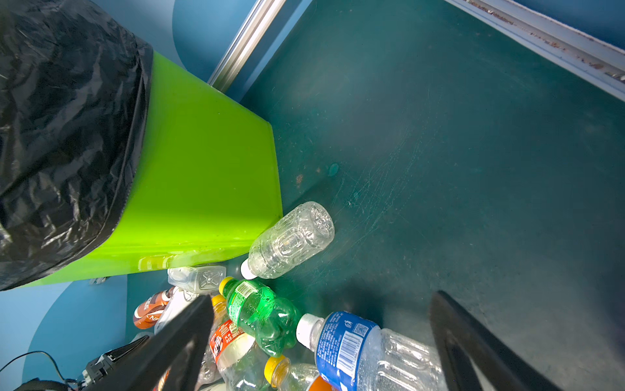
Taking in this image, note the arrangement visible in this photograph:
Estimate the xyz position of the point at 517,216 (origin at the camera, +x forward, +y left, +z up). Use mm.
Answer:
(197, -182, -32)

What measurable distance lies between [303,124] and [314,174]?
9.8 centimetres

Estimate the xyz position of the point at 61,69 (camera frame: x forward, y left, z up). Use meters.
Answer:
(0.196, 0.229, 0.092)

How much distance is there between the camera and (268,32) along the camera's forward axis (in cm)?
45.9

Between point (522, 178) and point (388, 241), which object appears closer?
point (522, 178)

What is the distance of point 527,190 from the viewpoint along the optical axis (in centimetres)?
19.6

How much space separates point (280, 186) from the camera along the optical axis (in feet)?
1.321

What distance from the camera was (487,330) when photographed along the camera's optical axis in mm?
70

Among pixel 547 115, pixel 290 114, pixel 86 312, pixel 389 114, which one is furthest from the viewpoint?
pixel 86 312

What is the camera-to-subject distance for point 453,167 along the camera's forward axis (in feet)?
0.774

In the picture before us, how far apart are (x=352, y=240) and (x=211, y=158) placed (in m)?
0.223

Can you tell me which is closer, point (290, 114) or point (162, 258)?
point (162, 258)

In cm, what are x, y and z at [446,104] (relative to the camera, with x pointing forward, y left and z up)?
(25.3, -15.2, 8.1)

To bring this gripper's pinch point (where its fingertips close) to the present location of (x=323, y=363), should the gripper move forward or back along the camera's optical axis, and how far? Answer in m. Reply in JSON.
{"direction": "forward", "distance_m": 0.125}

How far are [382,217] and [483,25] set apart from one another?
0.768 feet

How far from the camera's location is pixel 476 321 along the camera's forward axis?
0.241 feet

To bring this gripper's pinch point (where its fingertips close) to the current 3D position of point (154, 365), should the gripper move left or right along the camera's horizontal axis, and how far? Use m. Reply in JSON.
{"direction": "left", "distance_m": 0.046}

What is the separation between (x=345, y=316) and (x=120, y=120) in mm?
307

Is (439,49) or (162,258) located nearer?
(439,49)

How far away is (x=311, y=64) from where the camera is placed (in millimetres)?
415

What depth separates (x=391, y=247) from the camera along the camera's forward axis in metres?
0.260

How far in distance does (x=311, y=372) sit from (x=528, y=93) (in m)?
0.361

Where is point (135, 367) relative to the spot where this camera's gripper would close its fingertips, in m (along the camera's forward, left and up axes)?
(-0.035, 0.048, 0.003)

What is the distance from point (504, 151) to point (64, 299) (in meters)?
1.145

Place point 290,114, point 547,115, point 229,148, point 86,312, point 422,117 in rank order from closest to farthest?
point 547,115, point 422,117, point 229,148, point 290,114, point 86,312

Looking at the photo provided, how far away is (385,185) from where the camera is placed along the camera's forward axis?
0.279 m

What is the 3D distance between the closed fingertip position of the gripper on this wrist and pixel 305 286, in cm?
25.0
